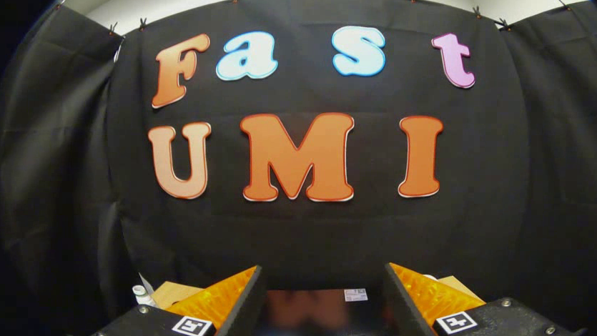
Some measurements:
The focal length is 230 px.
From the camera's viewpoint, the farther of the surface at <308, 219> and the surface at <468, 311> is the surface at <308, 219>.
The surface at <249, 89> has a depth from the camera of 0.741 m.
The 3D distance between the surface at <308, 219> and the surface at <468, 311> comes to 0.692 m.
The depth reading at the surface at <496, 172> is 0.662 m.
